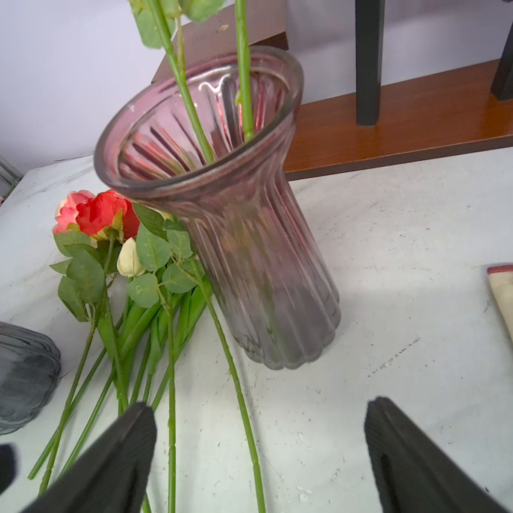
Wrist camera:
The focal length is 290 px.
sideways and up-down fingertip shift to the stem at [243, 52]:
Left: 1 cm, up: 11 cm
forward TCP travel left to the stem at [243, 52]:
10 cm
